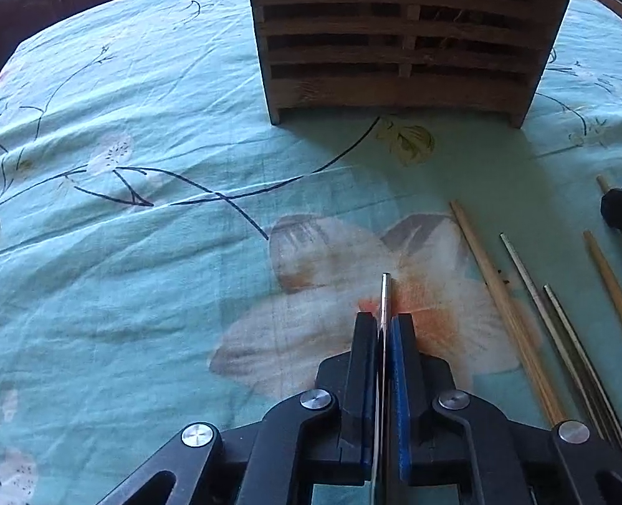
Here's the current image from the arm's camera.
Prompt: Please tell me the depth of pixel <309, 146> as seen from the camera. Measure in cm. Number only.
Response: 19.5

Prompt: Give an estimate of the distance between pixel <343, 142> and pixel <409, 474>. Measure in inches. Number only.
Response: 6.5

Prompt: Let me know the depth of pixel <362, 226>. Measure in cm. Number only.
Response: 16.7

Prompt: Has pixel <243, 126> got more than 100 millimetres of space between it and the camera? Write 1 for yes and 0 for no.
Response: 1

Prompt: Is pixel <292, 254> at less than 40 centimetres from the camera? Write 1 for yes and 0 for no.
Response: 1

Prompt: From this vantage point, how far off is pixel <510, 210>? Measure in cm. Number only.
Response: 16.7

